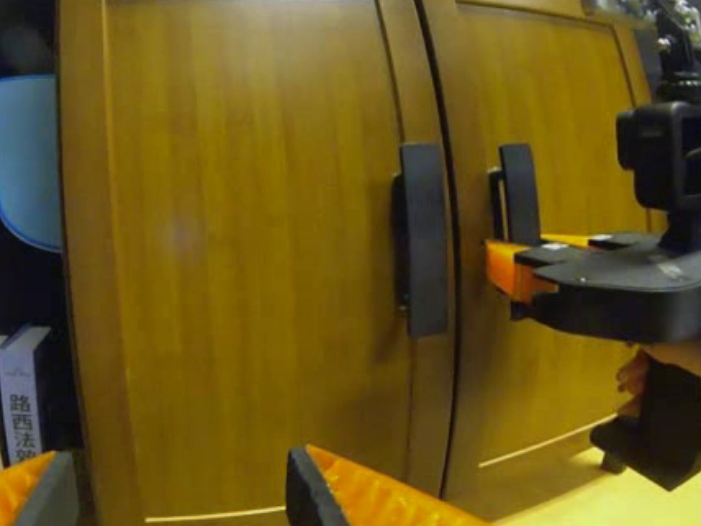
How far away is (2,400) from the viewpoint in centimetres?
41.2

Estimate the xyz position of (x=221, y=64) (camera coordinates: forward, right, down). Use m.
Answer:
(0.336, -0.084, -0.158)

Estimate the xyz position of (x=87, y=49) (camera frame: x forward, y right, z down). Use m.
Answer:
(0.295, -0.172, -0.166)

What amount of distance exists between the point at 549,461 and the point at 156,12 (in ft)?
1.915

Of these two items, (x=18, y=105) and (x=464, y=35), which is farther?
(x=18, y=105)

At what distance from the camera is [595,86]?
45.6 cm

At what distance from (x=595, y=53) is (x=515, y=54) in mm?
116

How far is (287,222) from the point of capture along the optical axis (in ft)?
1.195

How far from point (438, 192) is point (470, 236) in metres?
0.072

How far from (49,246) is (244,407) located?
0.471 metres

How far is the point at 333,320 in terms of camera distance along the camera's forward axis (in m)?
0.385

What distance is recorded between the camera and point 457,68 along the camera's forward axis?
39.7cm

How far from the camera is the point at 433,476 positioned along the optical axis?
438mm

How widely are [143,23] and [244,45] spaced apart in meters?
0.076

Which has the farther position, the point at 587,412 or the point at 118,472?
the point at 587,412

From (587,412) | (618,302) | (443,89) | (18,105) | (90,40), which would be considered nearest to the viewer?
(618,302)

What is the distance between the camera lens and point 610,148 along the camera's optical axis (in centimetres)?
46.6

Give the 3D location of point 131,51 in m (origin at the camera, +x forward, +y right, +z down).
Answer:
(0.310, -0.144, -0.167)

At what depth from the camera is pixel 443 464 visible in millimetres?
440

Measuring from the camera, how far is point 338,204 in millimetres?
376

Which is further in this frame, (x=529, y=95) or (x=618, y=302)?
(x=529, y=95)

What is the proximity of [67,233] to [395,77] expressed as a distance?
27.3 centimetres

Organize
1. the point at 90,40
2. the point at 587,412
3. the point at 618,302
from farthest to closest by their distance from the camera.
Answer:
the point at 587,412, the point at 90,40, the point at 618,302
